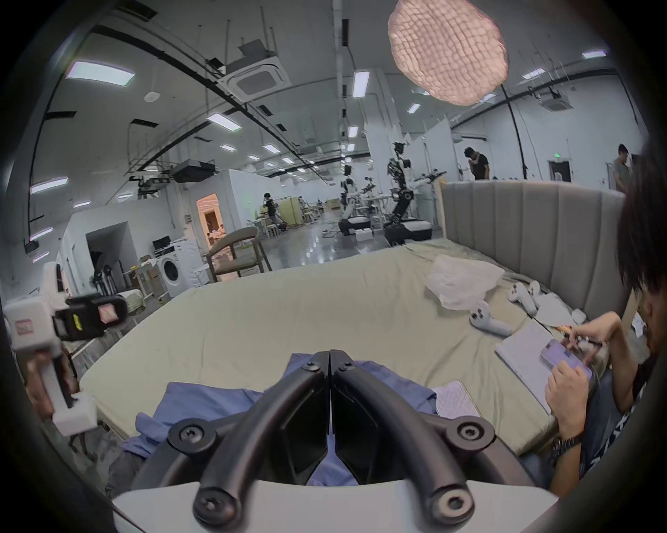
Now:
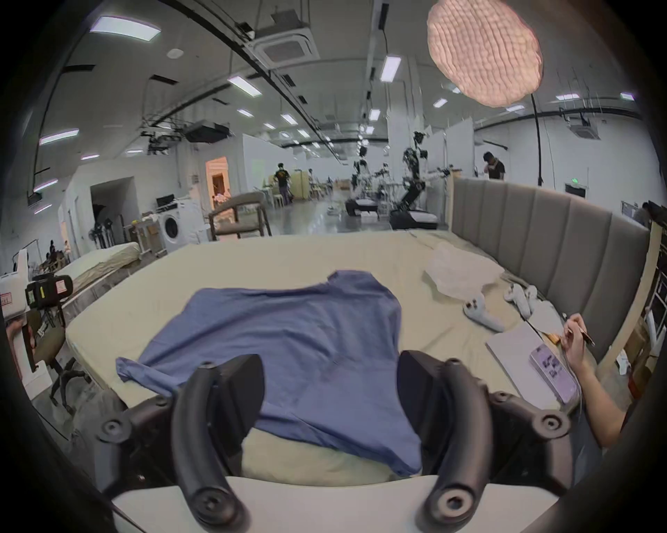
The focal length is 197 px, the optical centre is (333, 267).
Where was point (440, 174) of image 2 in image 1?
[426, 180]
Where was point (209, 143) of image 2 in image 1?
[197, 182]
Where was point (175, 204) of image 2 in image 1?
[172, 247]
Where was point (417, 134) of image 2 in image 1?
[397, 145]
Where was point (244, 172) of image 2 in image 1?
[235, 207]
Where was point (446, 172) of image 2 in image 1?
[432, 177]
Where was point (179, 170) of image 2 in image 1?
[171, 211]
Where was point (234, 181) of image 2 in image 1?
[226, 216]
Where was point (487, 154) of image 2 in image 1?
[467, 150]
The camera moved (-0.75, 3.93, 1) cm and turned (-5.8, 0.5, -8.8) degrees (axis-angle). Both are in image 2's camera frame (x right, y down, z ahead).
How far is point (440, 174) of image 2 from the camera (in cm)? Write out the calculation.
Match in image 1: (426, 180)
Lens distortion: too large to triangulate
Estimated depth ≈ 222.4 cm
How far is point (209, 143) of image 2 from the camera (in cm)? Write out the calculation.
Match in image 1: (197, 182)
Lens distortion: too large to triangulate
Estimated depth ≈ 602.6 cm
